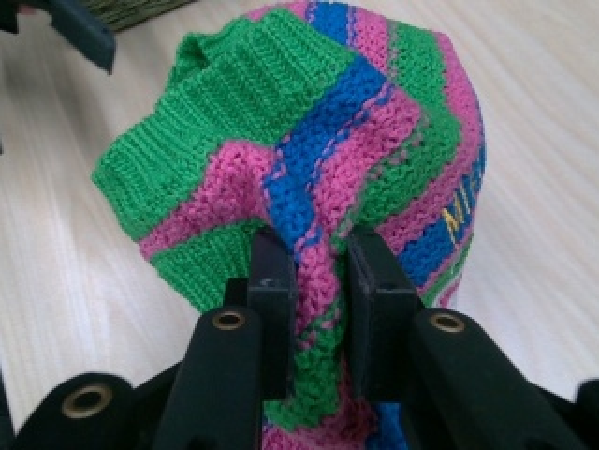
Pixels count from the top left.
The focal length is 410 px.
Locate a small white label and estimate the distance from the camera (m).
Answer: I can't spot any small white label.
How far would I have to move to get from point (566,66) to the hat at (317,149) in a straight line?
Answer: 0.264 m
